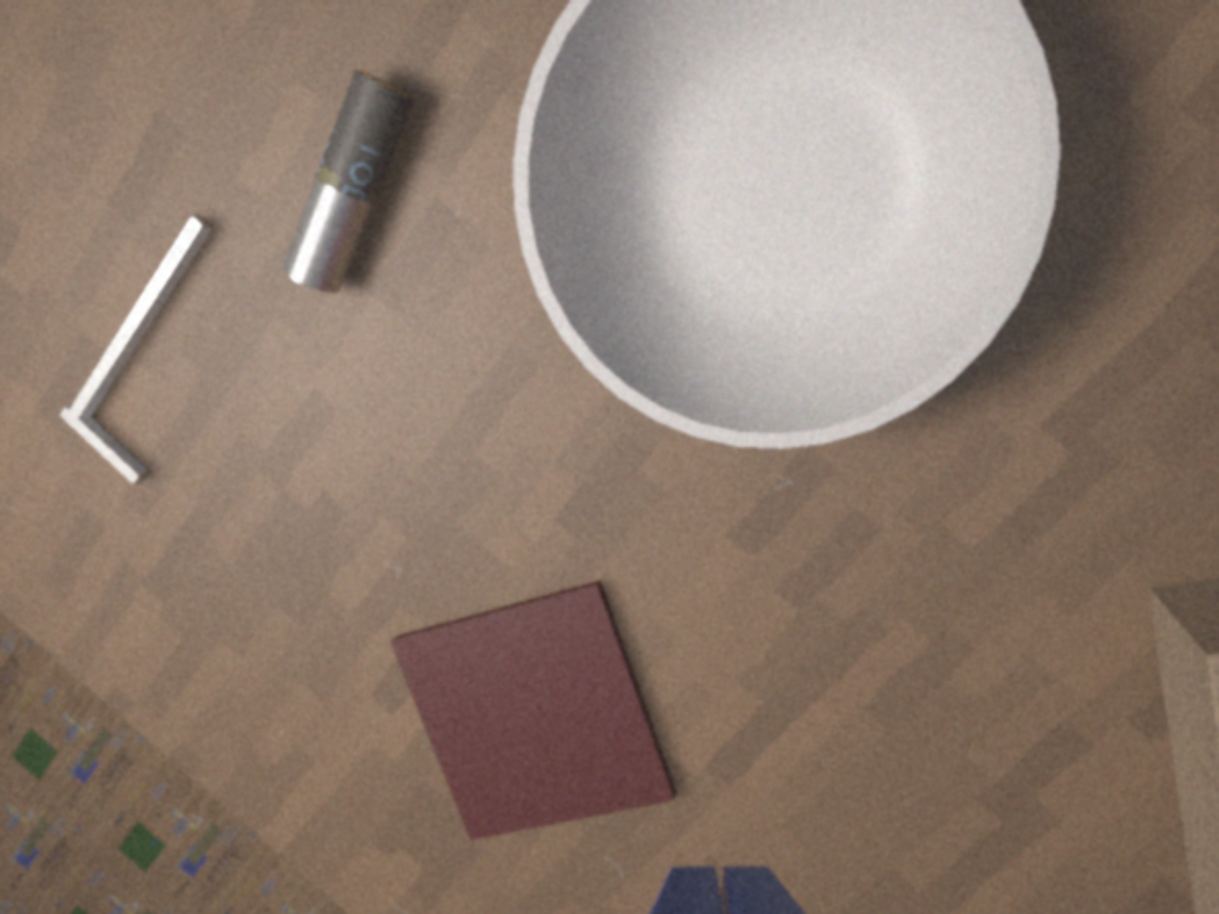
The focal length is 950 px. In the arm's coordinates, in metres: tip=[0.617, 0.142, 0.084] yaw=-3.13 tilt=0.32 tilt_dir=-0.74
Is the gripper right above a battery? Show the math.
Battery: at (346, 182)
Spot straight below the gripper: (800, 527)
Error right in the image ≈ -0.106 m
Error up in the image ≈ 0.079 m
Image right, in the arm's axes = (cos(yaw), sin(yaw)) = (cos(-3.13), sin(-3.13)) = (-1.000, -0.012)
Image up, in the arm's axes = (-sin(yaw), cos(yaw)) = (0.012, -1.000)
Move = error right × image right + error up × image up = -0.106 × (-1.000, -0.012) + 0.079 × (0.012, -1.000) = (0.107, -0.078) m
Target = tip + move = (0.617, 0.142) + (0.107, -0.078) = (0.724, 0.064) m
Length of the move = √(0.107² + (-0.078)²) = 0.132 m
Lined up (within 0.02 m)? 0.132 ≥ 0.02, so no
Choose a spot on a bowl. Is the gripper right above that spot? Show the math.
Bowl: at (783, 202)
Spot straight below the gripper: (800, 527)
Error right in the image ≈ -0.006 m
Error up in the image ≈ 0.075 m
Image right, in the arm's axes = (cos(yaw), sin(yaw)) = (cos(-3.13), sin(-3.13)) = (-1.000, -0.012)
Image up, in the arm's axes = (-sin(yaw), cos(yaw)) = (0.012, -1.000)
Move = error right × image right + error up × image up = -0.006 × (-1.000, -0.012) + 0.075 × (0.012, -1.000) = (0.007, -0.075) m
Target = tip + move = (0.617, 0.142) + (0.007, -0.075) = (0.624, 0.067) m
Length of the move = √(0.007² + (-0.075)²) = 0.075 m
Lined up (within 0.02 m)? 0.075 ≥ 0.02, so no
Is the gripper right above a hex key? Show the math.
Hex key: at (126, 346)
Spot straight below the gripper: (800, 527)
Error right in the image ≈ -0.179 m
Error up in the image ≈ 0.039 m
Image right, in the arm's axes = (cos(yaw), sin(yaw)) = (cos(-3.13), sin(-3.13)) = (-1.000, -0.012)
Image up, in the arm's axes = (-sin(yaw), cos(yaw)) = (0.012, -1.000)
Move = error right × image right + error up × image up = -0.179 × (-1.000, -0.012) + 0.039 × (0.012, -1.000) = (0.179, -0.037) m
Target = tip + move = (0.617, 0.142) + (0.179, -0.037) = (0.796, 0.105) m
Length of the move = √(0.179² + (-0.037)²) = 0.183 m
Lined up (within 0.02 m)? 0.183 ≥ 0.02, so no
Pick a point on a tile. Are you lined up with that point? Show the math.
Tile: at (536, 713)
Spot straight below the gripper: (800, 527)
Error right in the image ≈ -0.067 m
Error up in the image ≈ -0.054 m
Image right, in the arm's axes = (cos(yaw), sin(yaw)) = (cos(-3.13), sin(-3.13)) = (-1.000, -0.012)
Image up, in the arm's axes = (-sin(yaw), cos(yaw)) = (0.012, -1.000)
Move = error right × image right + error up × image up = -0.067 × (-1.000, -0.012) + (-0.054) × (0.012, -1.000) = (0.066, 0.055) m
Target = tip + move = (0.617, 0.142) + (0.066, 0.055) = (0.683, 0.197) m
Length of the move = √(0.066² + 0.055²) = 0.086 m
Lined up (within 0.02 m)? 0.086 ≥ 0.02, so no
